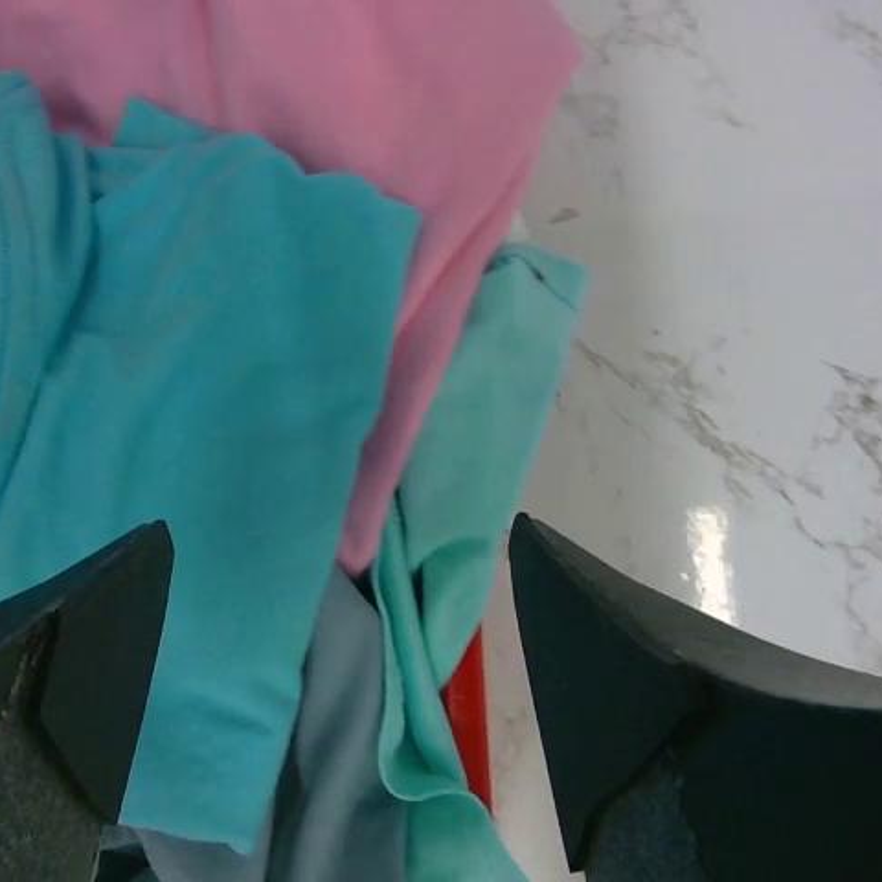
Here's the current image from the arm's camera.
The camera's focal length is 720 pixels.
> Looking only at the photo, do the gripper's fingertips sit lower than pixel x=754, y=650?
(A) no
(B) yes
A
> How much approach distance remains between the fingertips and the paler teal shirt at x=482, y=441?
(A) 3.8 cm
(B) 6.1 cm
B
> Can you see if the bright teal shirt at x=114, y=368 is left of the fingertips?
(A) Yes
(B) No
A
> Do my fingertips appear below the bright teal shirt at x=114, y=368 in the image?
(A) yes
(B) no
A
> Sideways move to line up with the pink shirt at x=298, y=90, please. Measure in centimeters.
left by 1.2 cm
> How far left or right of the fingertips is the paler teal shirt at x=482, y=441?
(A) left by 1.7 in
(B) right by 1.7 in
B
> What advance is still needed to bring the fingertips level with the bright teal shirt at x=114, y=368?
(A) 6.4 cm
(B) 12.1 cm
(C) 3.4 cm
A
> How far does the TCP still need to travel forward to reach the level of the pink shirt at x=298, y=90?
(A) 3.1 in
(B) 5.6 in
B
